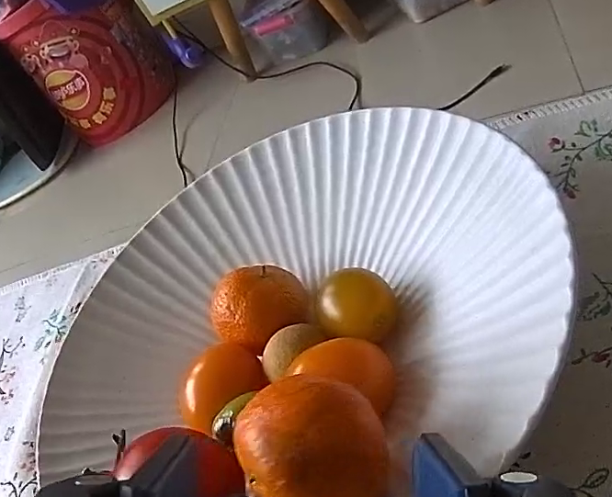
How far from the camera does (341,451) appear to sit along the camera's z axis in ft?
0.459

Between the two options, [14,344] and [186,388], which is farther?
[14,344]

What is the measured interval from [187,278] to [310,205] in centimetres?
6.2

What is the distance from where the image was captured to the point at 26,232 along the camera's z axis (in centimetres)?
128.4

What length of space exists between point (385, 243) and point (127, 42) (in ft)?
3.809

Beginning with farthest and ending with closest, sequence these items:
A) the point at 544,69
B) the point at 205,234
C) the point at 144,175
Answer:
the point at 144,175
the point at 544,69
the point at 205,234

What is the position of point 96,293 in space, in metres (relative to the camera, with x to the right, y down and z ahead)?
(-0.093, 0.019, 0.296)

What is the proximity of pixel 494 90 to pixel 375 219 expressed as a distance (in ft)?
2.308

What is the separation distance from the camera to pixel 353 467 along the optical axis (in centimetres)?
14.1

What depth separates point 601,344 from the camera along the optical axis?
8.38 inches

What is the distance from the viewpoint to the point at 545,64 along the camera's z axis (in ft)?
2.913

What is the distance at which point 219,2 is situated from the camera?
43.98 inches

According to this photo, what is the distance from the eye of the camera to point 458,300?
22.1 centimetres

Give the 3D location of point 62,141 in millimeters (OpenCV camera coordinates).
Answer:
(-524, -236, 1400)

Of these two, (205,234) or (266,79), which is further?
(266,79)

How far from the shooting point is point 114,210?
1.162 m

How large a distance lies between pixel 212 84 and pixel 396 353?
1.128 meters
